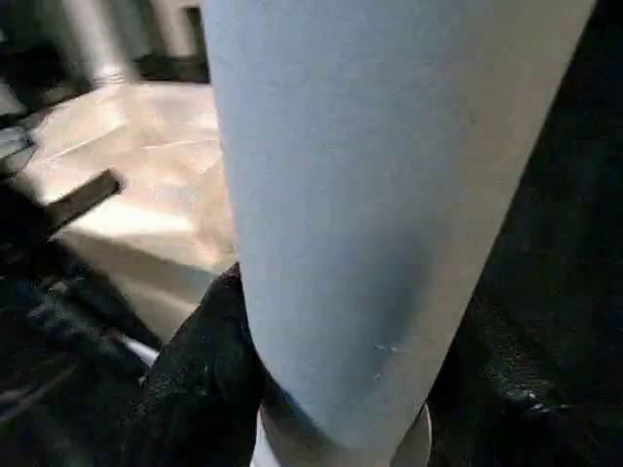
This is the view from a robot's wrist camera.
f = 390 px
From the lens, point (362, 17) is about 3.6cm away.
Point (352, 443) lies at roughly 7.8cm from the camera.
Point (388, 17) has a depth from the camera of 3.6cm.
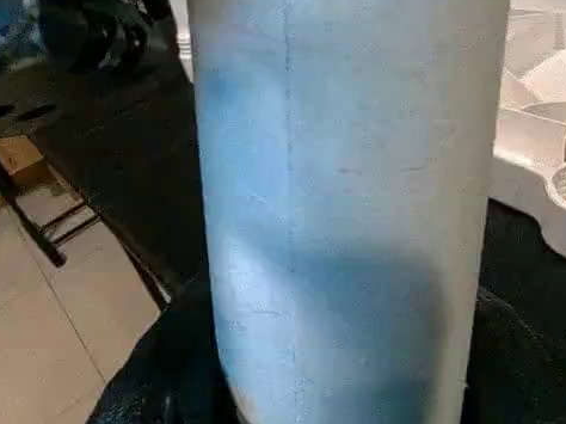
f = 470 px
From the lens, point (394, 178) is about 5.6cm away.
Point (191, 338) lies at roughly 7.4cm from the camera.
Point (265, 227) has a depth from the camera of 6.0cm.
